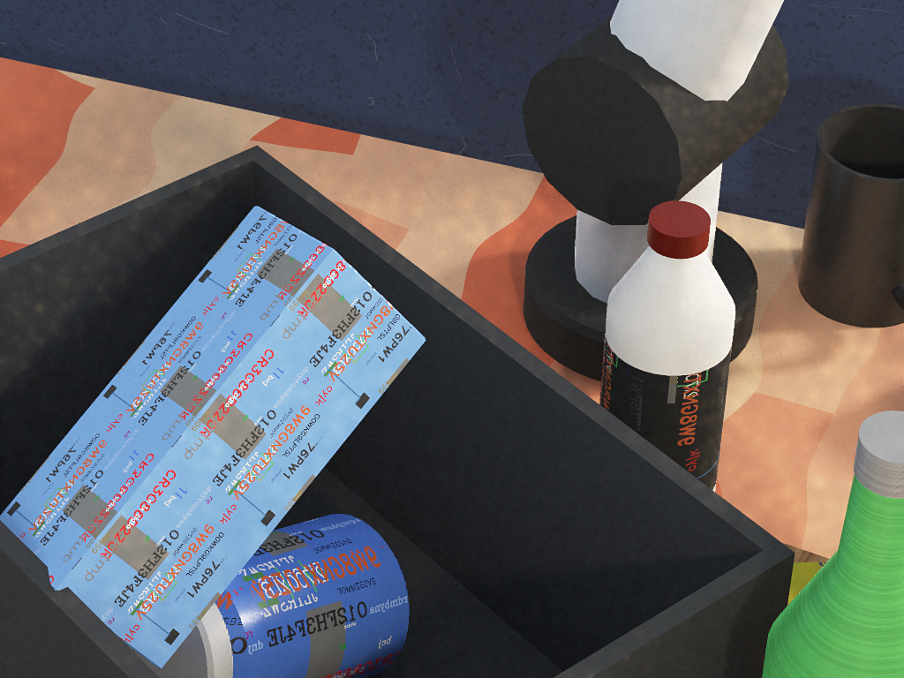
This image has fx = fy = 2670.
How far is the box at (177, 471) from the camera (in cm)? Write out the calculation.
Real size ≈ 17.8 cm
Edge pixels: (77, 595), (346, 262)
Size in the image = √((346 − 77)² + (595 − 262)²) = 428 px
Distance from the camera = focal length × real size / size in the image = 2670 × 17.8 / 428 = 111.0 cm
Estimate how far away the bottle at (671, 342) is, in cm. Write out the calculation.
Real size ≈ 6.3 cm
Edge pixels: (604, 335), (731, 349)
Size in the image = √((731 − 604)² + (349 − 335)²) = 128 px
Distance from the camera = focal length × real size / size in the image = 2670 × 6.3 / 128 = 131.4 cm
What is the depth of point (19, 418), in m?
1.32
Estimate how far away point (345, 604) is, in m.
1.23
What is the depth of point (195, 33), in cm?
183.5
